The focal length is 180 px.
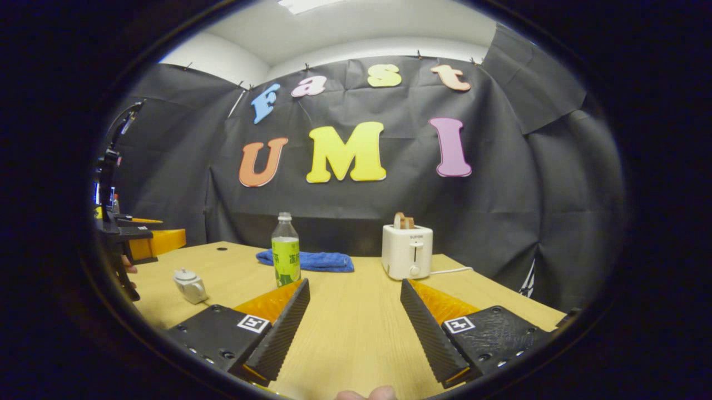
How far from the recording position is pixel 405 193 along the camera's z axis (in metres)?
0.69

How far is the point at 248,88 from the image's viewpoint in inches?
44.90

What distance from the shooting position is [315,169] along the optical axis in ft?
2.65

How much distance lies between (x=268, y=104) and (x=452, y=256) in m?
1.55

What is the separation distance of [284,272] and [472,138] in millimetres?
862

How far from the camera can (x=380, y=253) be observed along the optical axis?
735 mm

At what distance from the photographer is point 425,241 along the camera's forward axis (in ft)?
1.46

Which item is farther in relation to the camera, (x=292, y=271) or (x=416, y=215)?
(x=416, y=215)

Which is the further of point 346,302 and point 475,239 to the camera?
point 475,239

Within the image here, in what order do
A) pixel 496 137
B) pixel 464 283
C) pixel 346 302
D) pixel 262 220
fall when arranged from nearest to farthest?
pixel 346 302 → pixel 464 283 → pixel 496 137 → pixel 262 220

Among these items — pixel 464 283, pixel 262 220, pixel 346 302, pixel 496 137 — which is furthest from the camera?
pixel 262 220

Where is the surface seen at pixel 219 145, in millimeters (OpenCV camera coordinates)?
(-1123, -542, 1045)

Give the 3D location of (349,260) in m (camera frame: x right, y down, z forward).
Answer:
(-0.032, 0.241, 0.638)

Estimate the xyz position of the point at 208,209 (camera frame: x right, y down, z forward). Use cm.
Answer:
(-108.2, 4.4, 95.9)

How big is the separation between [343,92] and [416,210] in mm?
853

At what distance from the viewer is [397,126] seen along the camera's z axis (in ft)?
2.38

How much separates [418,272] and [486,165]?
562mm

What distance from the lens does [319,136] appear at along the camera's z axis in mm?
831

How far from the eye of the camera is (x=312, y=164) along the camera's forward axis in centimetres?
81.4

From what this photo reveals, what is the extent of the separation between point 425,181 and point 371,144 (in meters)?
0.30

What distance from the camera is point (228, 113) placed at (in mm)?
1071

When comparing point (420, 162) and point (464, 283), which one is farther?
point (420, 162)

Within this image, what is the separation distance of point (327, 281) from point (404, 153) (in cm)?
62.0
